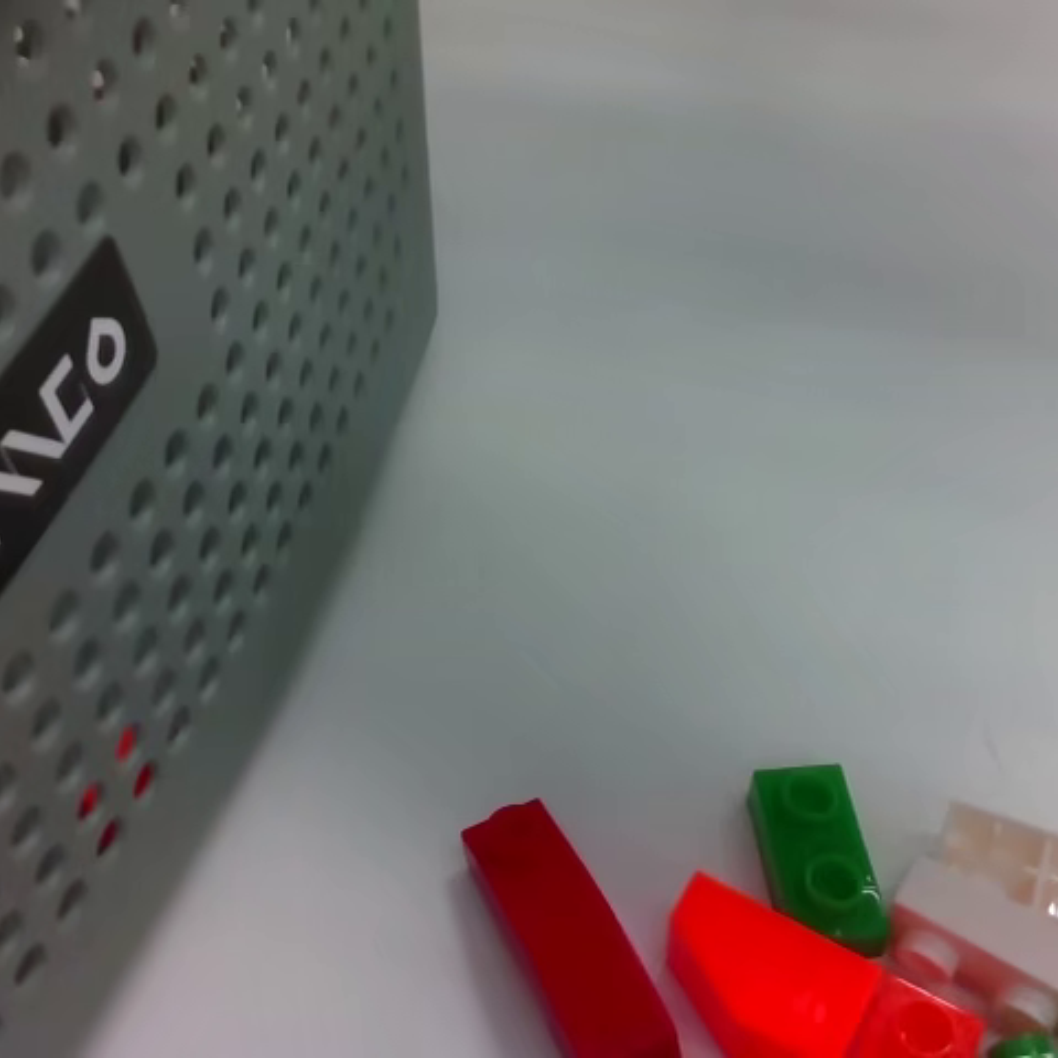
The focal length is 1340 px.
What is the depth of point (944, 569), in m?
0.268
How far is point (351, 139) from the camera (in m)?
0.236
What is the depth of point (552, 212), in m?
0.355
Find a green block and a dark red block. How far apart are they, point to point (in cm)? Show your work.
Green block: pixel (823, 882), depth ≈ 21.5 cm
Dark red block: pixel (591, 981), depth ≈ 20.4 cm
Offset across the image ≈ 4.0 cm
Depth offset = 21.5 - 20.4 = 1.1 cm
Straight-line distance = sqrt(offset across the image^2 + depth offset^2) = sqrt(4.0^2 + 1.1^2) = 4.1 cm
